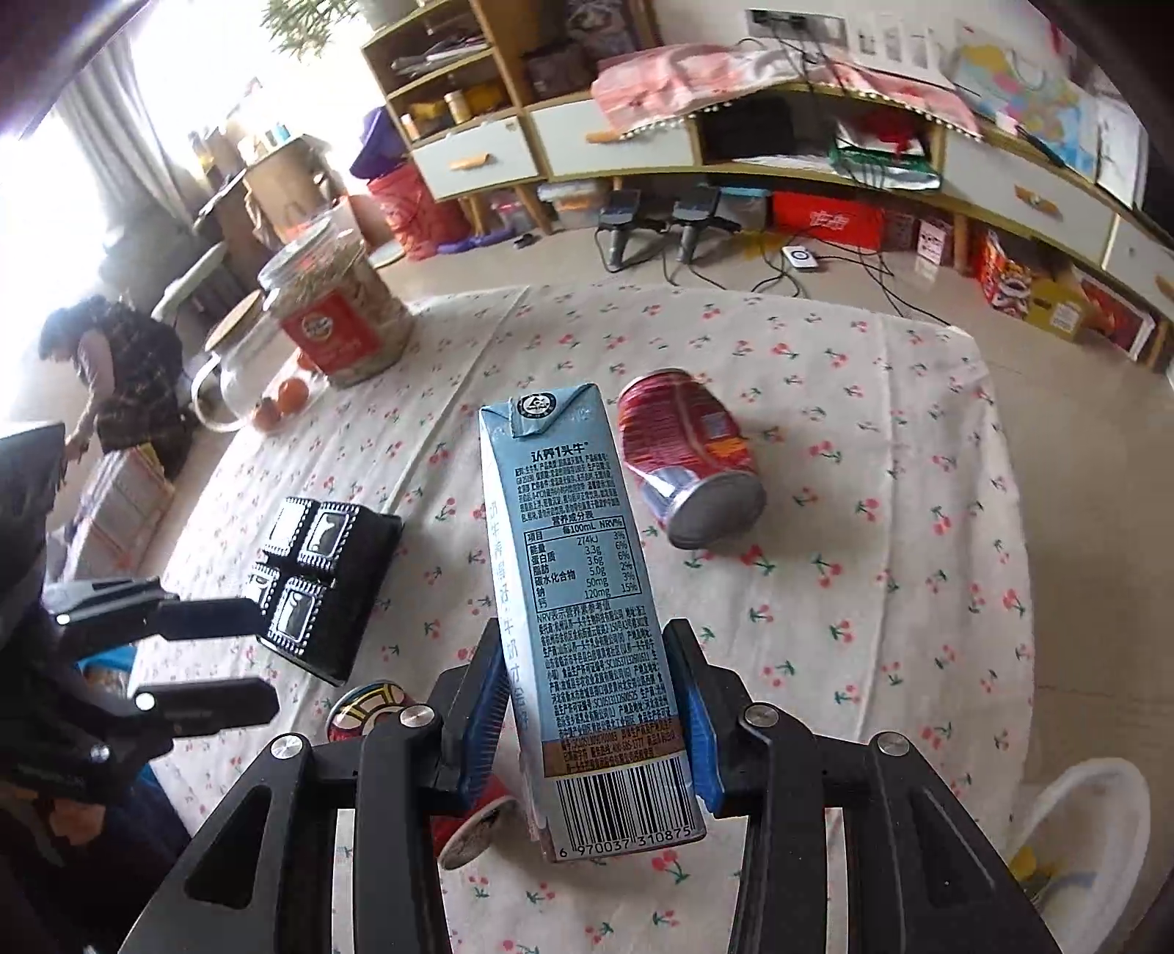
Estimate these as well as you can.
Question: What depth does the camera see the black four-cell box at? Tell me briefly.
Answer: It's 23.3 cm away.

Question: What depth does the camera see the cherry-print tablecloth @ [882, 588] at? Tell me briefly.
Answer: It's 18.3 cm away.

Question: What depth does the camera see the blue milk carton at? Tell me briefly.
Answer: It's 9.2 cm away.

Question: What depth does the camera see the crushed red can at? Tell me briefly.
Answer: It's 21.3 cm away.

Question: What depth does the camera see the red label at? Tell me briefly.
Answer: It's 31.2 cm away.

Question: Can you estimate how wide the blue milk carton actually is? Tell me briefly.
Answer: The blue milk carton: about 3.4 cm.

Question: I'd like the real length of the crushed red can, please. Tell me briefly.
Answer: My estimate is 9.2 cm.

